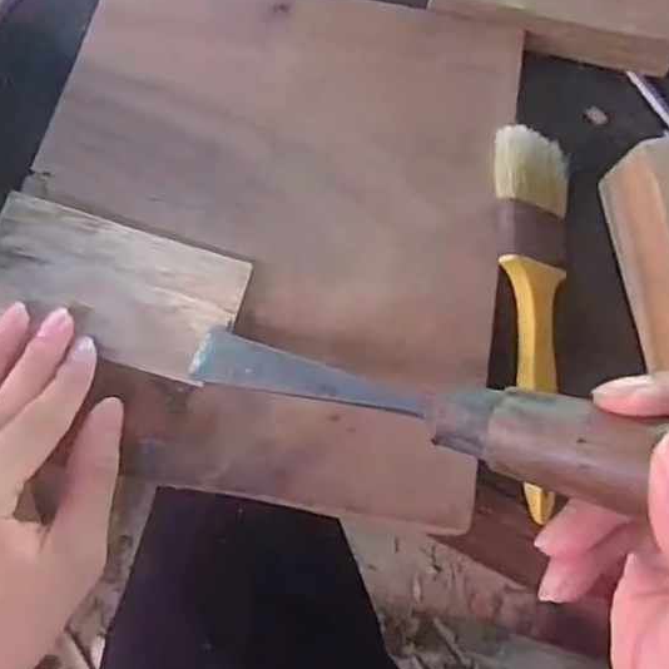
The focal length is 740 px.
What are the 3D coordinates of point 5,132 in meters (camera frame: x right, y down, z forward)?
(-0.174, -0.107, 0.371)

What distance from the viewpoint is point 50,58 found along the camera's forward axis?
1.246 feet

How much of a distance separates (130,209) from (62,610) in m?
0.17

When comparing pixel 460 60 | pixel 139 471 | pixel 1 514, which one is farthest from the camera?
pixel 460 60

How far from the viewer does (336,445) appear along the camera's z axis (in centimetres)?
31.5

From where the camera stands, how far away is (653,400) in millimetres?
222

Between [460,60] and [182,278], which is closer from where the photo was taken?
[182,278]

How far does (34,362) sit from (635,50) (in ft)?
1.09

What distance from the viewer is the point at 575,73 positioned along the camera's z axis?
40.8 centimetres

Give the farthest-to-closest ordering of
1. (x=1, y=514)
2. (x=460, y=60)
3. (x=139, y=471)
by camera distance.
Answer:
(x=460, y=60) > (x=139, y=471) > (x=1, y=514)

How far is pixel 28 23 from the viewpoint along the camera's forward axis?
38.1 centimetres

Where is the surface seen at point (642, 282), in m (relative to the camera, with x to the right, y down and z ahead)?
(0.143, -0.025, 0.359)

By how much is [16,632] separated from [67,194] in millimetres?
185

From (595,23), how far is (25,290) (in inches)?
12.19

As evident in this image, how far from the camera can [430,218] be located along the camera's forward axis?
13.30 inches

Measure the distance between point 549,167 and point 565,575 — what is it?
0.20m

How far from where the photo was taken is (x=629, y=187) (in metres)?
0.36

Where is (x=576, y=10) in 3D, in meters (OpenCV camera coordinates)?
(0.124, -0.167, 0.381)

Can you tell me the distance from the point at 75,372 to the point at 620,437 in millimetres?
199

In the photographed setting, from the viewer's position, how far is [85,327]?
1.012 ft

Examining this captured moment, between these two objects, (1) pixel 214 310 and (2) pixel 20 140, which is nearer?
(1) pixel 214 310

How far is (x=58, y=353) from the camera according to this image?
296 mm

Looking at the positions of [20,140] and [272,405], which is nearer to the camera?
[272,405]
